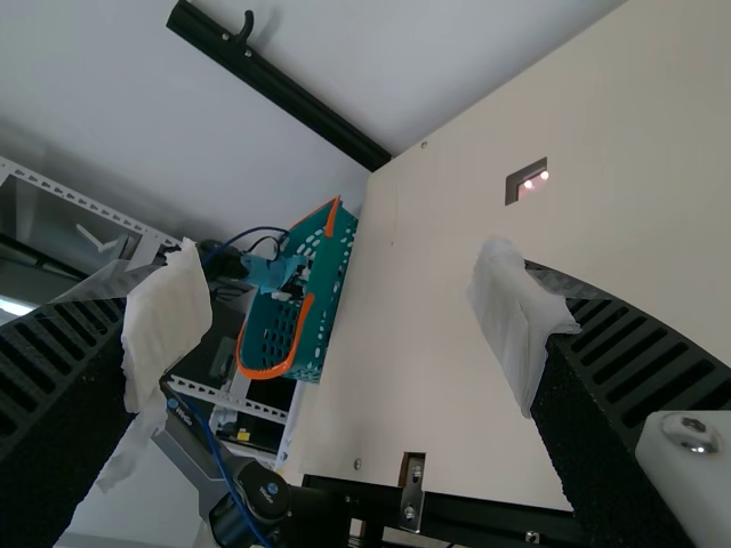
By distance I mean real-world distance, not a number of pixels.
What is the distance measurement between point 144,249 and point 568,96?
1143mm

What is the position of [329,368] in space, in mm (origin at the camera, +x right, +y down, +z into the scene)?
(-63, 161, 764)

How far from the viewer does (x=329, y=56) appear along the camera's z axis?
0.788m

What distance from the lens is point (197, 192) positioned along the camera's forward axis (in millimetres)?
1265

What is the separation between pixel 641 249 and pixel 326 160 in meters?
0.756

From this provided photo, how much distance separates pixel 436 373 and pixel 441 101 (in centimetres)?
52.0

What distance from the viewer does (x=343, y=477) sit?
1.999 ft

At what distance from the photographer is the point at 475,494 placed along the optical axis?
440mm

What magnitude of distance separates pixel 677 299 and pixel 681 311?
11 millimetres

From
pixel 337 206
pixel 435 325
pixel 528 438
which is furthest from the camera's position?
pixel 337 206

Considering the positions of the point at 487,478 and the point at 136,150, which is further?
the point at 136,150

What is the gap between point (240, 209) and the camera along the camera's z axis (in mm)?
1298

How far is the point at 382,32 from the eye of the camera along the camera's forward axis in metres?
0.731

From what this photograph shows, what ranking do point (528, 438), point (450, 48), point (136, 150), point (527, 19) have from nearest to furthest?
point (528, 438)
point (527, 19)
point (450, 48)
point (136, 150)

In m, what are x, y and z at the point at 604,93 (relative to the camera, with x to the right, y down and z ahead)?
(0.284, -0.215, 0.529)

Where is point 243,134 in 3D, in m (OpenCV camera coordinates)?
(-0.279, -0.317, 1.017)

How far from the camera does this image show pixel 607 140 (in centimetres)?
49.7

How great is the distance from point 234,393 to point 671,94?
4.093 feet

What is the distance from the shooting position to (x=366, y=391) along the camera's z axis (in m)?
0.656

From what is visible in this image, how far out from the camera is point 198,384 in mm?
1281

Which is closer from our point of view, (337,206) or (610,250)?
(610,250)

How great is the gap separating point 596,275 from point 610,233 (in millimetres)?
46

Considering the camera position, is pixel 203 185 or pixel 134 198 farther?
pixel 134 198
